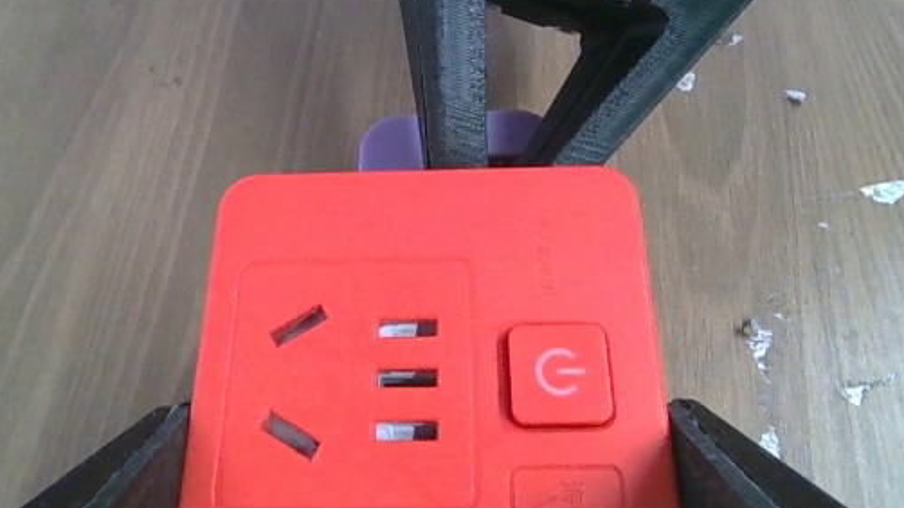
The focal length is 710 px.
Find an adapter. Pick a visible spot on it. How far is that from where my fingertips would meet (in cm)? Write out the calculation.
Where the fingertips would meet: at (429, 450), depth ≈ 9.5 cm
Adapter: at (433, 436), depth ≈ 8.5 cm
Forward = object depth - fingertip depth = 8.5 - 9.5 = -1.0 cm
Right of the fingertips ≈ 0.0 cm
Down from the fingertips ≈ -0.5 cm
Total distance = sqrt(forward^2 + right^2 + down^2) = sqrt((-1.0)^2 + 0.0^2 + (-0.5)^2) = 1.1 cm
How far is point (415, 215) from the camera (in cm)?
9.7
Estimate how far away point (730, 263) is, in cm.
18.6
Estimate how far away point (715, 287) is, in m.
0.18
